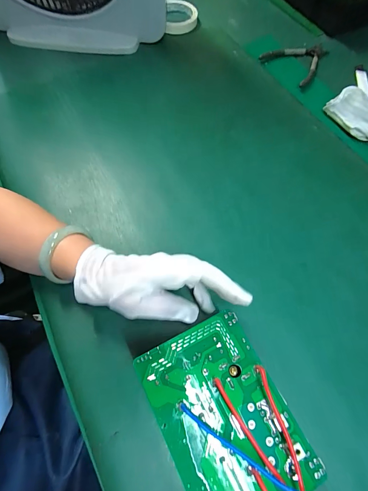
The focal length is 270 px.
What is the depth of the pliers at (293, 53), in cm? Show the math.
Edges: (262, 53), (309, 84)
Real size across the view ≈ 11.2 cm
Apparent size = √((309 − 262)² + (84 − 53)²) = 56 px
Distance from the camera = focal length × real size / apparent size = 270 × 11.2 / 56 = 54.0 cm
